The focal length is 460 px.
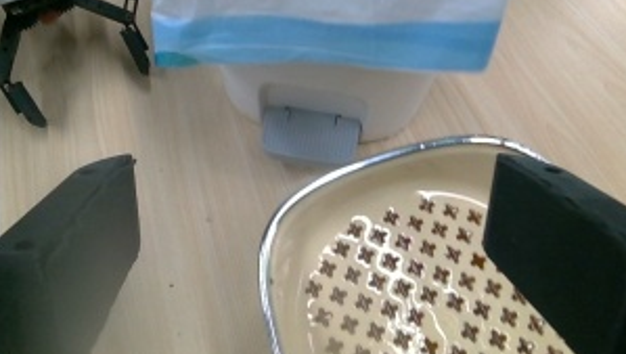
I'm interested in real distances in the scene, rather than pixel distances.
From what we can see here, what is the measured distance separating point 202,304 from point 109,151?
0.141 metres

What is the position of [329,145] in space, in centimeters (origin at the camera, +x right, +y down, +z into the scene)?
(1.1, -2.2, 31.8)

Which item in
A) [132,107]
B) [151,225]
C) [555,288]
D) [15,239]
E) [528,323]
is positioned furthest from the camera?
[132,107]

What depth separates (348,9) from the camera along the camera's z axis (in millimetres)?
171

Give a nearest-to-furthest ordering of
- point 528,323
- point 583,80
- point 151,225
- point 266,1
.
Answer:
point 266,1, point 528,323, point 151,225, point 583,80

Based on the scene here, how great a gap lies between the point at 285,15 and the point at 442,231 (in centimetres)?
12.1

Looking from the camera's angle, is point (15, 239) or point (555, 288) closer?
point (15, 239)

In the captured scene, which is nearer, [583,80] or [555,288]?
[555,288]

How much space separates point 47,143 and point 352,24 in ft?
0.933

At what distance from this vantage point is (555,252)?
0.274 ft

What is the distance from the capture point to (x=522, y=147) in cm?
21.0

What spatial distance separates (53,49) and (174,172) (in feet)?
0.577

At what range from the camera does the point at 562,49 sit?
0.404 meters

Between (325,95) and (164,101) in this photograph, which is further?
(164,101)

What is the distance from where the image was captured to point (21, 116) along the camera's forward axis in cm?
35.2

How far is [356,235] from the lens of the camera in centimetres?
21.7

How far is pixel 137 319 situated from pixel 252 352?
7.8 cm

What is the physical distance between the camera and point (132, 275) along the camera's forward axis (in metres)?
0.303

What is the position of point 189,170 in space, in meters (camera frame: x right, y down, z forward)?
(-0.094, -0.005, 0.339)

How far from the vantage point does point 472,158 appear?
0.214 meters

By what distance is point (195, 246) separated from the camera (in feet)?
1.030

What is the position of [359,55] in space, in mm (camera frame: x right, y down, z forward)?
(18, -49, 183)

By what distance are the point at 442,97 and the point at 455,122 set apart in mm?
25
